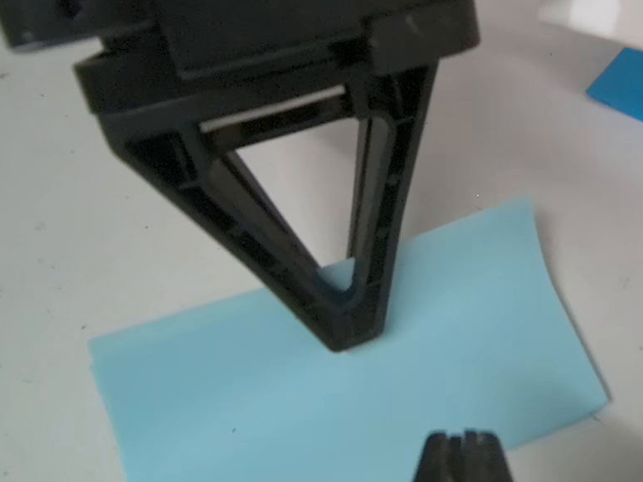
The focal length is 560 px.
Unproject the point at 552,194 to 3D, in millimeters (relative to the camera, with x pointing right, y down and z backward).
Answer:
(81, -15, -185)

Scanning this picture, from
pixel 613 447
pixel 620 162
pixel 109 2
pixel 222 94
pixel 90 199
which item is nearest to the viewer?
pixel 109 2

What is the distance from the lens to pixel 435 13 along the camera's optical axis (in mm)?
89

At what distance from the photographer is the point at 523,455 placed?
0.14m

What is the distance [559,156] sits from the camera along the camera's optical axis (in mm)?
194

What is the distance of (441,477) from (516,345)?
8.1 cm

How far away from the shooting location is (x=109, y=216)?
22.9 cm

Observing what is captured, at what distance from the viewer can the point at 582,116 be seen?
20.2 cm

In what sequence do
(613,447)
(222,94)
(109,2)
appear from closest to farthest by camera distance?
(109,2) → (222,94) → (613,447)

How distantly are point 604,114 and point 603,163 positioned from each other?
1.01 inches

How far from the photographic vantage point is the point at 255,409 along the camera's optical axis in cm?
16.9

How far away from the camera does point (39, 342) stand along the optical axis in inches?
7.98

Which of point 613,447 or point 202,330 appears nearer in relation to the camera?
point 613,447

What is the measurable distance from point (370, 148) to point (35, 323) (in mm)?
130

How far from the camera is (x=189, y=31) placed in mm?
85

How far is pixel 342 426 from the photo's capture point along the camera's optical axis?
0.523ft

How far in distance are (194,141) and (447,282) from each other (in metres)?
0.09

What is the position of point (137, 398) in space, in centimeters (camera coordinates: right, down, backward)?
(-4.6, 3.8, -17.5)

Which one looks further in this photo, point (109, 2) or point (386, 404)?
point (386, 404)

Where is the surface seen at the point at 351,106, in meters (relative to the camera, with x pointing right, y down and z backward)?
(0.007, -0.028, -0.122)

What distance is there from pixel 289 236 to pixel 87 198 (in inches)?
5.02

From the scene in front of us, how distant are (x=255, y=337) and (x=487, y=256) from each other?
0.07 m

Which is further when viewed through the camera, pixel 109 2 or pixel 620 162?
pixel 620 162
